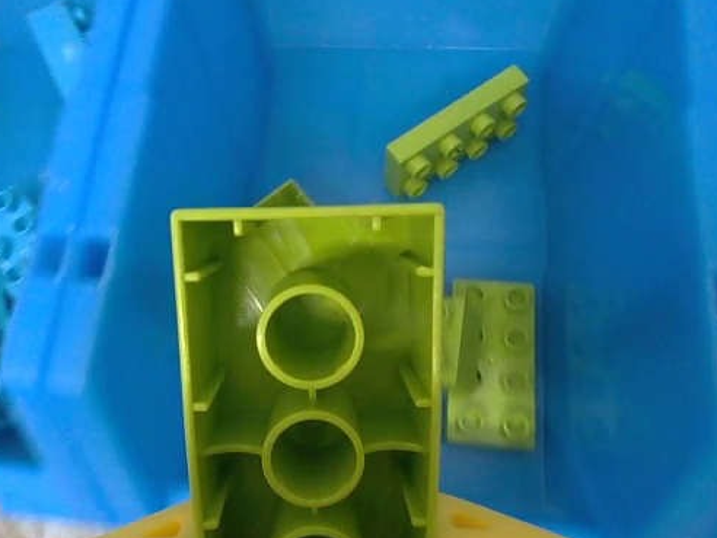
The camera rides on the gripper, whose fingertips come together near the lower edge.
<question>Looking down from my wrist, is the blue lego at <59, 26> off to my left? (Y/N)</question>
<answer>Y</answer>
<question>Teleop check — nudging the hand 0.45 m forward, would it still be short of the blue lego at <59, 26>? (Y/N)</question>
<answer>N</answer>
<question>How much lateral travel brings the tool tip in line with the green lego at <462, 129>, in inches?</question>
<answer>Right by 2.4 in</answer>
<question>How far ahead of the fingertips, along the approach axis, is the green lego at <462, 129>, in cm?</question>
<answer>16.7 cm</answer>
